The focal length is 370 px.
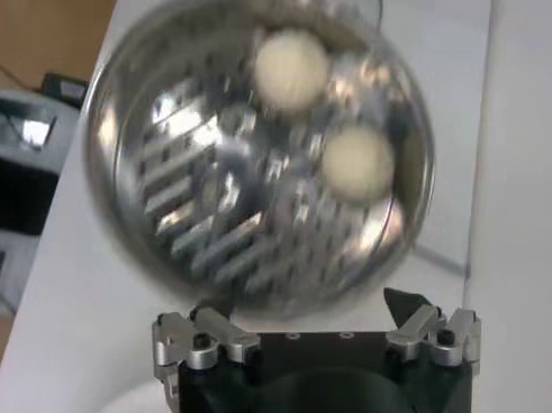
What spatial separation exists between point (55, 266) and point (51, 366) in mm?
121

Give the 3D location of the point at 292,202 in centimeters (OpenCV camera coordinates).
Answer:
(1.8, -0.4, 37.7)

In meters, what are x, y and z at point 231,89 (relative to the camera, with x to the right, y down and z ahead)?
(-0.046, -0.121, 0.388)

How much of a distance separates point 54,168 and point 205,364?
0.99m

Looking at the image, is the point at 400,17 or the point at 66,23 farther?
the point at 66,23

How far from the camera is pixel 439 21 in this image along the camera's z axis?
611 mm

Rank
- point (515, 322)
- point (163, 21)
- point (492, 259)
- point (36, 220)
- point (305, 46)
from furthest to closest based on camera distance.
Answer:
point (36, 220), point (492, 259), point (515, 322), point (305, 46), point (163, 21)

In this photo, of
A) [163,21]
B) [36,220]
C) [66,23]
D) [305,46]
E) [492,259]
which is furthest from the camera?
[66,23]

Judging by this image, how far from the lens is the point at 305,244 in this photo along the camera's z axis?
14.66 inches

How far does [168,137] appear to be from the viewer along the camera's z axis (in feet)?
1.22

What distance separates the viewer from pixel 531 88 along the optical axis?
0.50 metres

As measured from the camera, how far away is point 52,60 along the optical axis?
1.24m

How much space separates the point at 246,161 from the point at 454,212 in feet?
1.18

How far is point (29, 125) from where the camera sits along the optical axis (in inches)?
40.98

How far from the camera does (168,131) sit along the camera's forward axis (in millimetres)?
372

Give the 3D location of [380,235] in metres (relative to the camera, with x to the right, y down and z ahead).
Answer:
(0.103, 0.028, 0.358)

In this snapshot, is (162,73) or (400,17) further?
(400,17)

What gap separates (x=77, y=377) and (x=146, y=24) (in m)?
0.41

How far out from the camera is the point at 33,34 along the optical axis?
124.5 centimetres

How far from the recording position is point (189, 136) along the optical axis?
0.37 m

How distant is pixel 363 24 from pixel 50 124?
39.18 inches

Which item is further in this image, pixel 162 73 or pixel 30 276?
pixel 30 276

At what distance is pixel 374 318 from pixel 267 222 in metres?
0.25
